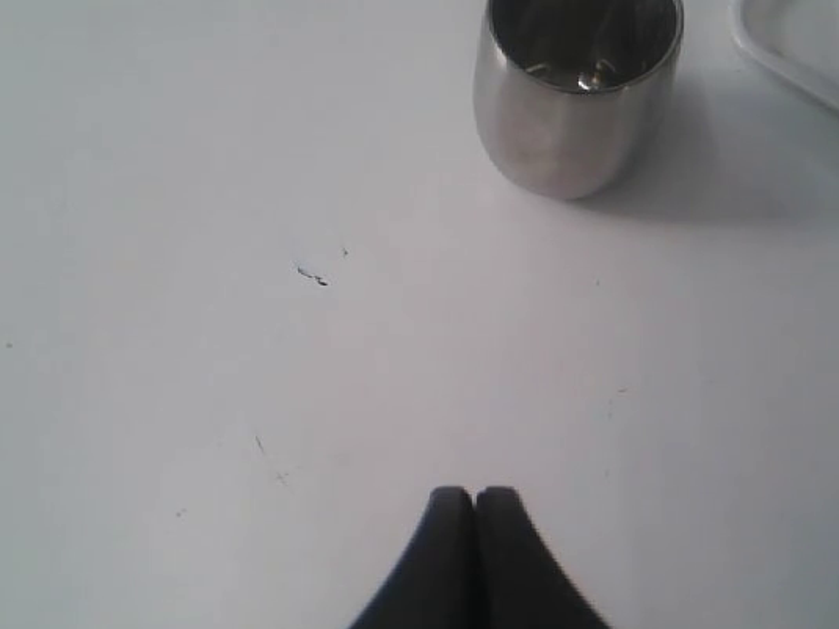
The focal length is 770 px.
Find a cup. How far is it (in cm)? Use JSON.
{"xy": [574, 71], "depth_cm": 31.7}
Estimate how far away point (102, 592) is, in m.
0.26
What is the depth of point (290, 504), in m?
0.27
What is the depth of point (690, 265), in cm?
31.0
